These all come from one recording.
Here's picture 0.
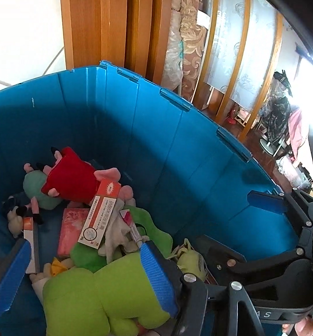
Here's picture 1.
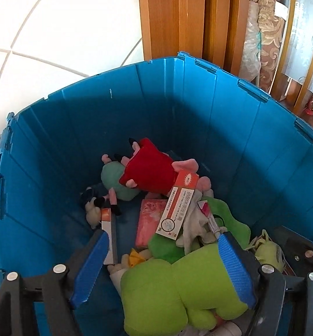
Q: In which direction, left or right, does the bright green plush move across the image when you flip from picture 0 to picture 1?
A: right
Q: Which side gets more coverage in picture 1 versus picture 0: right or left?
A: left
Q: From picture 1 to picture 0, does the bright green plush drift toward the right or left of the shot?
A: left
